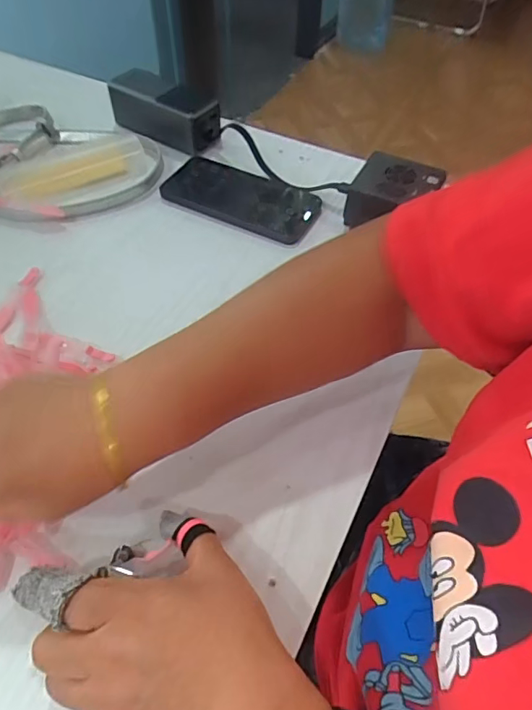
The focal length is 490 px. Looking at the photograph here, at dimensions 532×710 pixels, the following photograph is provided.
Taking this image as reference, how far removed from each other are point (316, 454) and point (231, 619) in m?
0.136

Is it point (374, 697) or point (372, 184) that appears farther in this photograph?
point (372, 184)

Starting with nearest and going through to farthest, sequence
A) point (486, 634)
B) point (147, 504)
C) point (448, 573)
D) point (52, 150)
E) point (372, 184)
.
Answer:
point (486, 634)
point (448, 573)
point (147, 504)
point (372, 184)
point (52, 150)

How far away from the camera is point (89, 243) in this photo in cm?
48.3

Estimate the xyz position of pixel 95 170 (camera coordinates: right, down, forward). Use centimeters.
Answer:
(-18.3, -19.7, 52.7)

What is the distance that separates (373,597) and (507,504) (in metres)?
0.158

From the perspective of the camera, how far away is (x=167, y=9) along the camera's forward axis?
901 mm

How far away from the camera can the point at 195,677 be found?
22.2 centimetres

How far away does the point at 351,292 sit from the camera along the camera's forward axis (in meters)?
0.289

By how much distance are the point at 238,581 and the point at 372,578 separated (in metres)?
0.154

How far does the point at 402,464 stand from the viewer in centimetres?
54.3

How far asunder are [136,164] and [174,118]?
63 mm

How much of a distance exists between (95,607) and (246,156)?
1.448 ft

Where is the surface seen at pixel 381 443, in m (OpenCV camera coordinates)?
(0.083, 0.063, 0.354)

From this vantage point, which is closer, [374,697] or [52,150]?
[374,697]

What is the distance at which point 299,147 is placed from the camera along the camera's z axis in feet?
1.904

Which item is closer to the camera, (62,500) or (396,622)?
(62,500)

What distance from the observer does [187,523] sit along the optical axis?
28.4 centimetres

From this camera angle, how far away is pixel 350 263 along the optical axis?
0.296 metres

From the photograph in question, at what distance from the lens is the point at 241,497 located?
32.5 centimetres

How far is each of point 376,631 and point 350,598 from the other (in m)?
0.091

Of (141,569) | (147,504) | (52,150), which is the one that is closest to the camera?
(141,569)

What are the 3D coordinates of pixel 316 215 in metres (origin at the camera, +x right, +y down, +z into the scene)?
(0.053, -0.145, 0.512)
